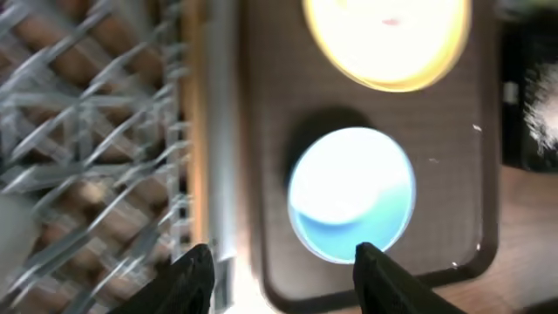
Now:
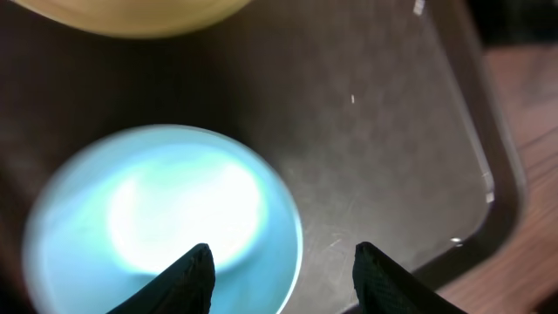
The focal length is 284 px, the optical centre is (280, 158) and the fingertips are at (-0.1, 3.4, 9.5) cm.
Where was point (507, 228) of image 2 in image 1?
[486, 267]
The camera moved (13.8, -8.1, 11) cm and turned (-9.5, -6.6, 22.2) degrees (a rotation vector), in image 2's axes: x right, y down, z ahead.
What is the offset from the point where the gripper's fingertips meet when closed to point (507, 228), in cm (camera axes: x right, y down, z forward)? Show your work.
Same point in image 1: (486, 267)
Lens distortion: small
With the camera's turn undone = (486, 267) rotated by (9.5, 6.6, -22.2) degrees = (553, 128)
Shift in y = 128 - 228 = -100 px
Pixels from centre = 128 - 158 = -30 px
Depth = (focal length * move down - pixels from centre * move ahead) / shift = (284 * (-8.1) - (-30) * 11) / (-100) = (-2300.4 - (-330)) / (-100) = -1970.4 / (-100) = 19.7 cm
Right of the camera ~ 16.0 cm
Down from the camera ~ 5.0 cm
From the fingertips = (right, down, depth) - fingertips = (16.0, 5.0, 19.7) - (-0.1, 3.4, 9.5) = (16.1, 1.6, 10.2) cm
Would the fingertips close on that exact spot? no
